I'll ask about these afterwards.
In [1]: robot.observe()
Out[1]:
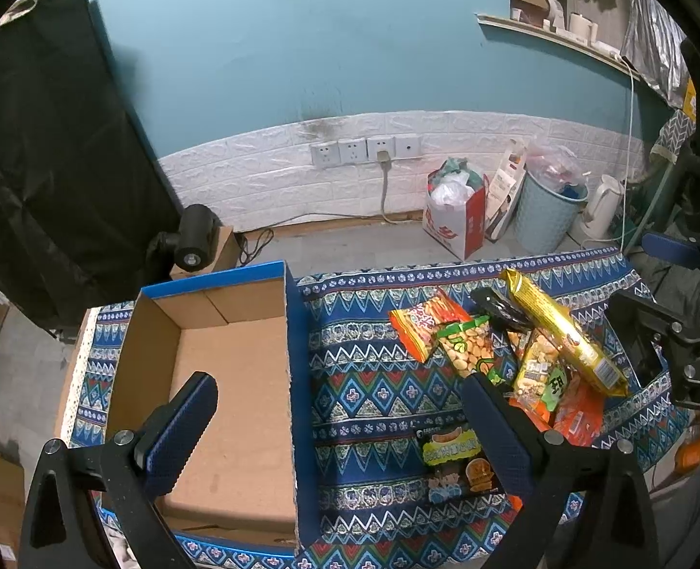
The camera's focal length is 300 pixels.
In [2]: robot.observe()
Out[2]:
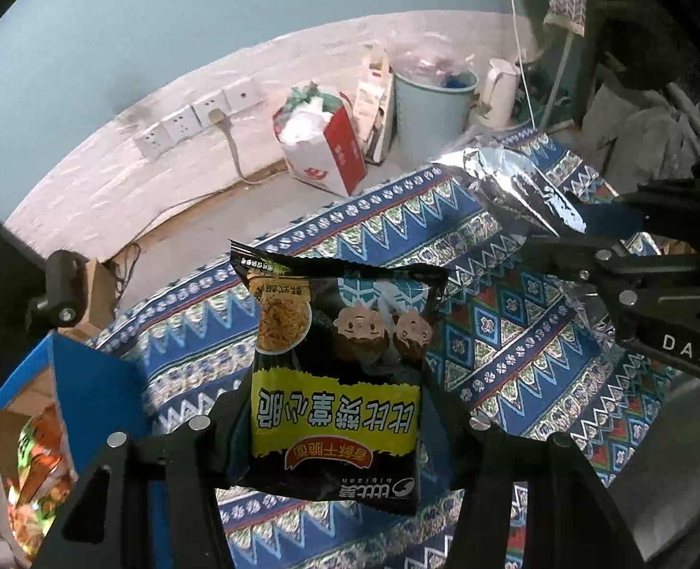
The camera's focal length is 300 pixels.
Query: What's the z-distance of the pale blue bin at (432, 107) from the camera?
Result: 64.3 cm
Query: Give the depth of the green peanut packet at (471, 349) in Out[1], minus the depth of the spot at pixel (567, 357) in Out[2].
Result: 8.4 cm
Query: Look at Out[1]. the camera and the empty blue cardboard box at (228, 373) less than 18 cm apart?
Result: nope
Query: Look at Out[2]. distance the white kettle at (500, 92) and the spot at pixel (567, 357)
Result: 94.3 cm
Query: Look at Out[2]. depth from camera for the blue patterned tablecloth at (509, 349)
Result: 24.6 cm
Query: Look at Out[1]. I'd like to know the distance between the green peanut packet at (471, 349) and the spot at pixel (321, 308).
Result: 20.6 cm
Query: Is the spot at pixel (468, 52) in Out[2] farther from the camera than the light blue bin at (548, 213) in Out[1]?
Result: nope
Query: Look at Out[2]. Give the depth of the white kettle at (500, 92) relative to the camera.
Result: 76.0 cm
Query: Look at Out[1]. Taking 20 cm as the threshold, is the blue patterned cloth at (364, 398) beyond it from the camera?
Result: yep
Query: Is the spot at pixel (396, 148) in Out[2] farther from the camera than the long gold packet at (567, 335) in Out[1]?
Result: yep
